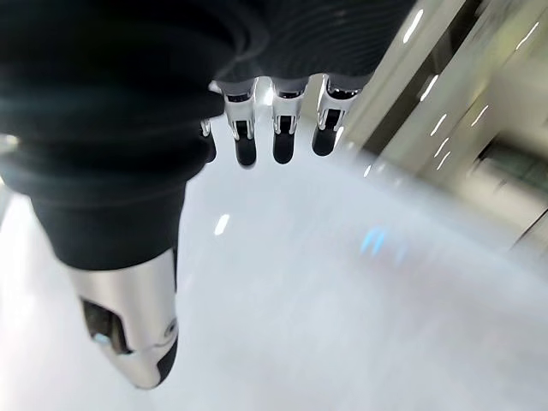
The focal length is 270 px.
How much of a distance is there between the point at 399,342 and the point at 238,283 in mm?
230

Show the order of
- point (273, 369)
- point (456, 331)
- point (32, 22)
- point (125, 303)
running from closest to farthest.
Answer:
1. point (32, 22)
2. point (125, 303)
3. point (456, 331)
4. point (273, 369)

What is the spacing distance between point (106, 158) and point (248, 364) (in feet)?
1.38

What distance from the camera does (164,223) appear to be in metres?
0.06

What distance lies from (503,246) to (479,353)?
0.10m

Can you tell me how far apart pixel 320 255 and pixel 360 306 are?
77 mm

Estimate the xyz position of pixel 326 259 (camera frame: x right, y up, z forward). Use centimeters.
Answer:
(8.6, -5.2, 34.7)

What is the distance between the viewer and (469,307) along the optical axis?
256mm

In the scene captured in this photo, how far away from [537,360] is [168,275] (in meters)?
0.32

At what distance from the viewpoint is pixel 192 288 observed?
46.2 centimetres

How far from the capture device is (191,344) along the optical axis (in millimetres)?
457

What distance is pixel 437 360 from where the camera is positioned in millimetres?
266

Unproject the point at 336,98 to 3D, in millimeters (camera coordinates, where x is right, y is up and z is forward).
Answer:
(37, 58, 131)

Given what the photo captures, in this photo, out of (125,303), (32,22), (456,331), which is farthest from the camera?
(456,331)

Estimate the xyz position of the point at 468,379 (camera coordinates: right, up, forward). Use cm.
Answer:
(19.5, -15.1, 24.9)

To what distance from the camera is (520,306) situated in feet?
0.77

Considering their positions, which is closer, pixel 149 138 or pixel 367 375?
pixel 149 138

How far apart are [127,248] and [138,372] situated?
4.5 cm

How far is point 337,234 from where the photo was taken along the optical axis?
0.34m

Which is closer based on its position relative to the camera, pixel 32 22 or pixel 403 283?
pixel 32 22

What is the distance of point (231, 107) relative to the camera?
150 mm

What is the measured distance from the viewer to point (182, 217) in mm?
478

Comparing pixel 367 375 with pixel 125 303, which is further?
pixel 367 375
